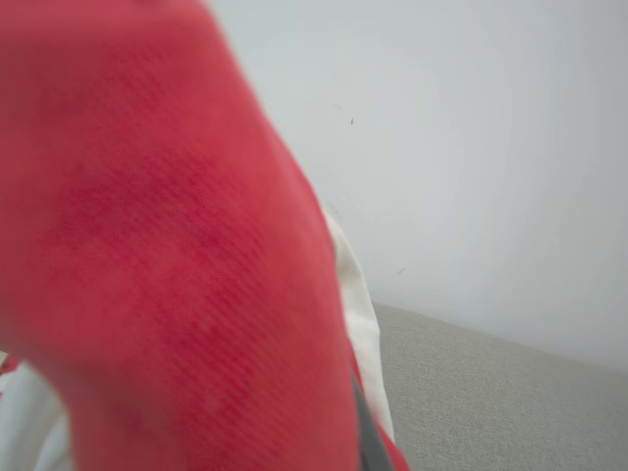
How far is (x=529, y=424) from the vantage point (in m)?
0.335

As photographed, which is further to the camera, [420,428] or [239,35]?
[239,35]

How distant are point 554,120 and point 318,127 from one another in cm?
37.9

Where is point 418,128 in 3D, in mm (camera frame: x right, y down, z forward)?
(175, -181, 572)

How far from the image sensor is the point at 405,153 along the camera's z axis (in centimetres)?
58.7

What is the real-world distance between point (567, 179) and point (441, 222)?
0.684ft

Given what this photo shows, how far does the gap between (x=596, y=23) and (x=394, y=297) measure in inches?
21.28

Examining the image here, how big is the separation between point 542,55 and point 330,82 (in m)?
0.325

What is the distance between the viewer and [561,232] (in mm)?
591

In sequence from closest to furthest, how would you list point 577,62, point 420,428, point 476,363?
1. point 420,428
2. point 476,363
3. point 577,62

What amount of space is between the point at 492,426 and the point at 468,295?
0.361m

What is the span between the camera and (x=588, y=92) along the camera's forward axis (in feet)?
1.711

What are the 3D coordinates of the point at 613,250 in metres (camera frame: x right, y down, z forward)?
(0.533, 0.027, 0.588)

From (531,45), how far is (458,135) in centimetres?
15.8

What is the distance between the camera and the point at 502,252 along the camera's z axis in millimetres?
618

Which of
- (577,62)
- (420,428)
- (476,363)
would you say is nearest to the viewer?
(420,428)

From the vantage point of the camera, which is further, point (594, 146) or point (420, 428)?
point (594, 146)

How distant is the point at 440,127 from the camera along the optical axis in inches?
22.31

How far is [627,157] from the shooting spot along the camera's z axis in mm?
540

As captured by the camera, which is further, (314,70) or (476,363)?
(314,70)

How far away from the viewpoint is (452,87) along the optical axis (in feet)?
1.792

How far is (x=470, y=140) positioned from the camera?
567 millimetres

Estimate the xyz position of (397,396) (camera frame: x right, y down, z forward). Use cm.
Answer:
(9.3, 17.9, 34.9)
